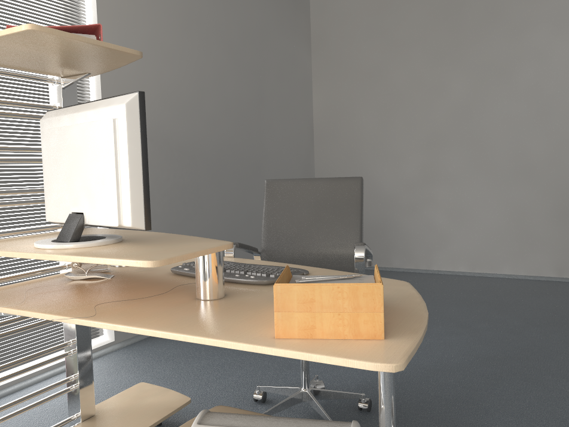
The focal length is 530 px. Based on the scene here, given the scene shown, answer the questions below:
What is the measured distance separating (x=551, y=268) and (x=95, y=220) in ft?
15.1

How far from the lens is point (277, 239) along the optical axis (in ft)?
8.30

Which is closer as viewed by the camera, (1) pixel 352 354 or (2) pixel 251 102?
(1) pixel 352 354

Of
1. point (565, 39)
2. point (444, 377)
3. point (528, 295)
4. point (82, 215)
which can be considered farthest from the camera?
point (565, 39)

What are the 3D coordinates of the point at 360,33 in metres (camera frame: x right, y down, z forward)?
(0.81, -1.91, 5.61)

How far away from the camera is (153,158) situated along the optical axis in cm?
365

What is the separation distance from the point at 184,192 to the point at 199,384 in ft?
5.33

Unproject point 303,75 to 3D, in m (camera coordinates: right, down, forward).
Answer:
(0.21, -1.49, 5.73)

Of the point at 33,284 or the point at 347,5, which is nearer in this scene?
the point at 33,284

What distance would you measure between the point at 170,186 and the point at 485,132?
3108 mm

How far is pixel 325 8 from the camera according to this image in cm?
577

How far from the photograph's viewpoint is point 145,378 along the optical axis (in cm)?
284

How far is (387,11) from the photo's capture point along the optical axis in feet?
17.9

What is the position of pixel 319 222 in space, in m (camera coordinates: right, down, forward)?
(0.16, 0.04, 2.50)

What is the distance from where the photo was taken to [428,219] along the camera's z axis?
17.9 feet

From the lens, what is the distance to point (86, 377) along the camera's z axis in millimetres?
2075

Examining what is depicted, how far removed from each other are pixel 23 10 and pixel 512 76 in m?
4.14

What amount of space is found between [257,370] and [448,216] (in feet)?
10.3

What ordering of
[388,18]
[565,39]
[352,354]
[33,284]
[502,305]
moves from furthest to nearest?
1. [388,18]
2. [565,39]
3. [502,305]
4. [33,284]
5. [352,354]

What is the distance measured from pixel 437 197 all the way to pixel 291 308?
456cm

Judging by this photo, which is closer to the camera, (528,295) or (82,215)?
(82,215)

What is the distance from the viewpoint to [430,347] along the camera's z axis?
3216 mm

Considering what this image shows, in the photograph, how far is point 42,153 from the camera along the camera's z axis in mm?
1707
